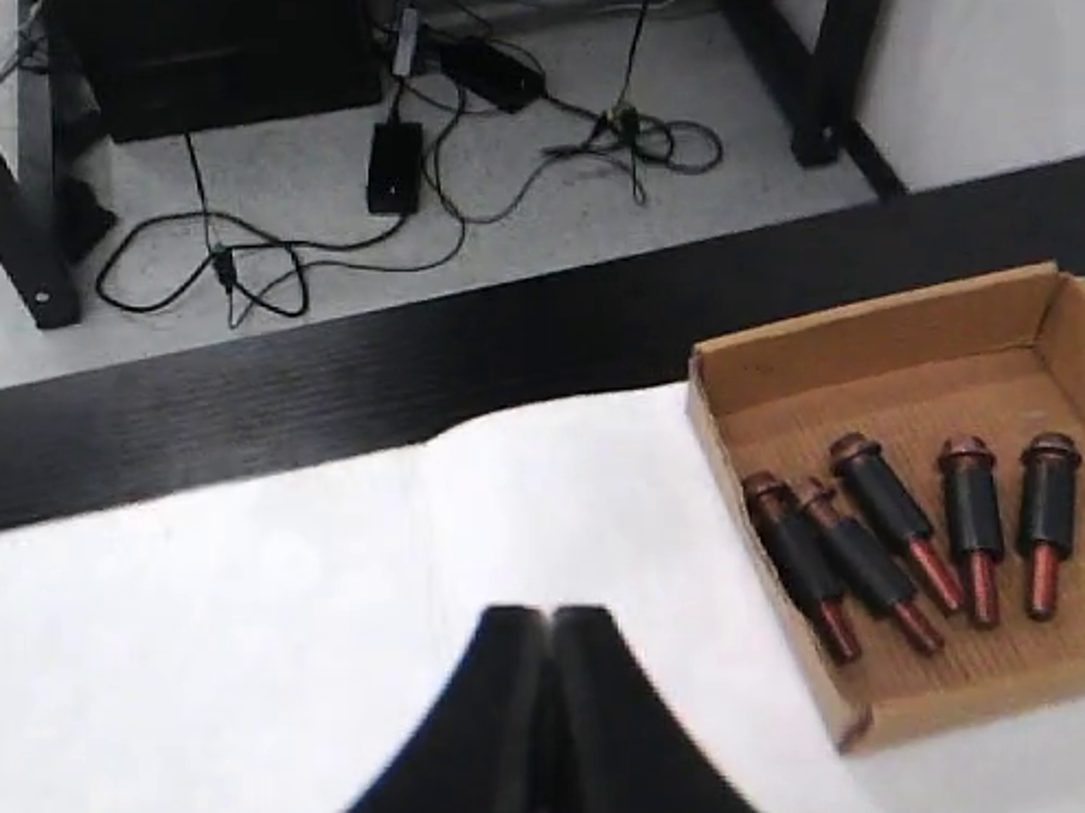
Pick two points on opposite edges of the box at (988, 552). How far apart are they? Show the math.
Actual size ≈ 16.2 cm
Opposite edges: (919, 292), (1029, 705)
Size in the image = √((1029 - 919)² + (705 - 292)²) = 427 px
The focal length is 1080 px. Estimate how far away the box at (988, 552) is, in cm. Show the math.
Depth = focal length · actual size / size in the image = 1080 · 16.2 / 427 = 41.0 cm
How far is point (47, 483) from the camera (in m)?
0.422
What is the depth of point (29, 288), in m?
1.444
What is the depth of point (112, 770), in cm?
35.1
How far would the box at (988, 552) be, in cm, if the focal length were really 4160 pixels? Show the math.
Depth = focal length · actual size / size in the image = 4160 · 16.2 / 427 = 157.8 cm
